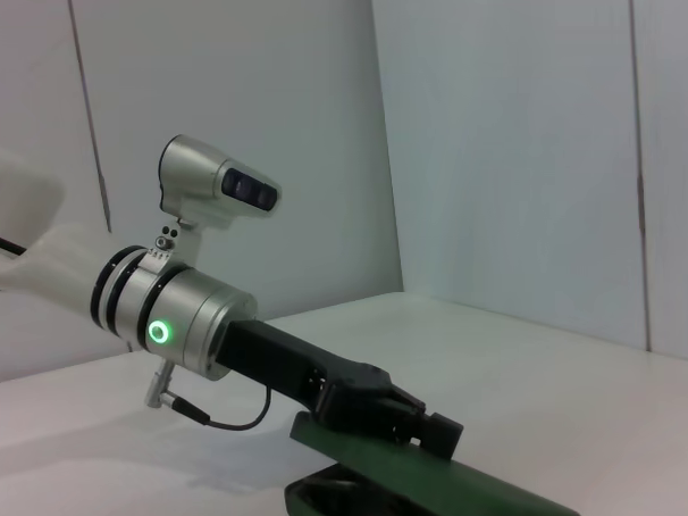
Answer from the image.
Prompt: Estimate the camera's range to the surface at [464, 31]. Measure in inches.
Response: The camera is 29.0 inches from the surface at [464, 31].

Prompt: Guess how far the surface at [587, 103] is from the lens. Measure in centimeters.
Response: The camera is 60.9 centimeters from the surface at [587, 103].

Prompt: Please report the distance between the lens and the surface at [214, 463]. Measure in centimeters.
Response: That's 52.3 centimeters.

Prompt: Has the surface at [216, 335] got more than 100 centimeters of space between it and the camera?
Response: No

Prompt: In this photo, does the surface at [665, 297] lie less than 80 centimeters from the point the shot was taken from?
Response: Yes

